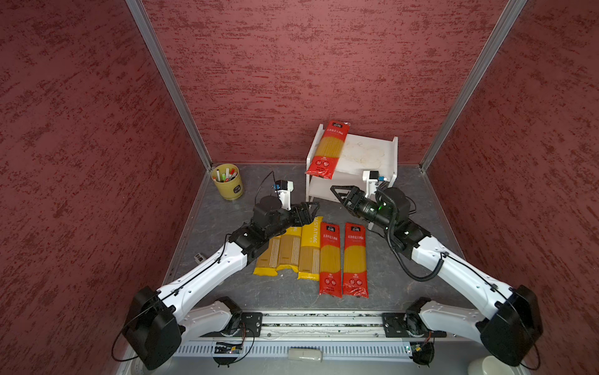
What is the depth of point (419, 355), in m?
0.709
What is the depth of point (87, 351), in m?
0.584
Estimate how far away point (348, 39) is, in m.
0.788
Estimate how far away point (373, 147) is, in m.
0.834
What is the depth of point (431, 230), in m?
0.995
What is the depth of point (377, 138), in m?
0.860
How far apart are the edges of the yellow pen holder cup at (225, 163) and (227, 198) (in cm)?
16.0
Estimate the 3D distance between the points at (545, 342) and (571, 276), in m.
0.219
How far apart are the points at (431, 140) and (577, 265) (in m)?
0.720
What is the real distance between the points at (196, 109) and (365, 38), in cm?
75.1
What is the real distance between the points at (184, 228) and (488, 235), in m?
1.252
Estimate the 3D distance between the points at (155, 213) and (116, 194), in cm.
19.3
